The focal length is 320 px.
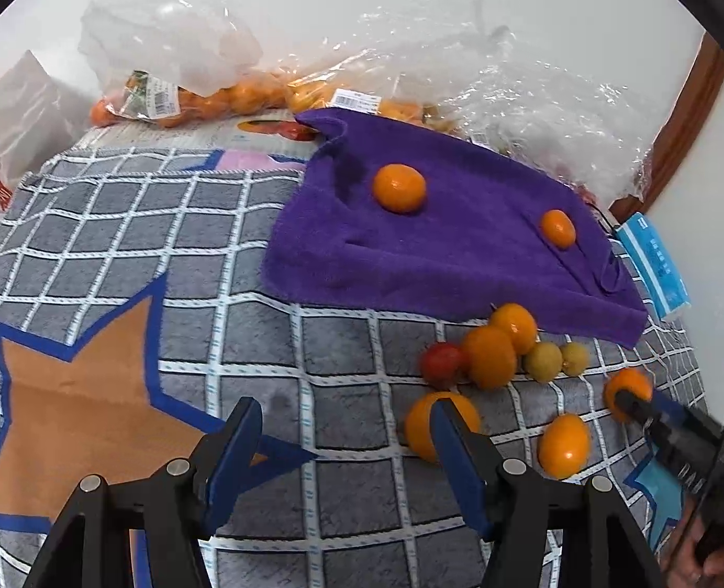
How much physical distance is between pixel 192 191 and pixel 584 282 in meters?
0.359

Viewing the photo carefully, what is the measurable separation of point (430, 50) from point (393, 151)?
0.166m

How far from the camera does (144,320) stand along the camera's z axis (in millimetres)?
136

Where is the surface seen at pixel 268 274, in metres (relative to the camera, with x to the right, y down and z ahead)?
(-0.048, -0.010, 0.161)

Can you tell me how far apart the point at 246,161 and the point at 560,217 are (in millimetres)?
301

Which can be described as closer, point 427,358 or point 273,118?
point 427,358

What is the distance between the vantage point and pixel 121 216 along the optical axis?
17.7cm

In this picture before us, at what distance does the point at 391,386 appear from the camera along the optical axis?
0.155 m

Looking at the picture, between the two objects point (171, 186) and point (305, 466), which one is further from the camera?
point (171, 186)

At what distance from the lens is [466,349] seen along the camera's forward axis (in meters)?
0.162

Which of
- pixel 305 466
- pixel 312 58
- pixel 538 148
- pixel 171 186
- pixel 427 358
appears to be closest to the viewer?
pixel 305 466

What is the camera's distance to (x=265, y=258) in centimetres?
16.1

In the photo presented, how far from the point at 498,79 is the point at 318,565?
467mm

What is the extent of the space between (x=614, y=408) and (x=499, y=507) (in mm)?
206

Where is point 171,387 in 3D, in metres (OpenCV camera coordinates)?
(-0.084, 0.041, 0.121)

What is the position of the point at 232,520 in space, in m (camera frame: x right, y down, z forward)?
(-0.049, 0.087, 0.094)

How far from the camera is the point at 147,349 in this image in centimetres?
12.7

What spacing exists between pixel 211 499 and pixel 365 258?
0.124 m

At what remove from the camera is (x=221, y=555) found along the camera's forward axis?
0.083 metres

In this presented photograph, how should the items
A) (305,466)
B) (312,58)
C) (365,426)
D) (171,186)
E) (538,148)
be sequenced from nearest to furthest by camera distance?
1. (305,466)
2. (365,426)
3. (171,186)
4. (312,58)
5. (538,148)

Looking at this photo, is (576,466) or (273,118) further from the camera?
(273,118)

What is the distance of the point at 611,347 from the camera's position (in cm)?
23.3

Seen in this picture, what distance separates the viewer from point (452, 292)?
177 mm
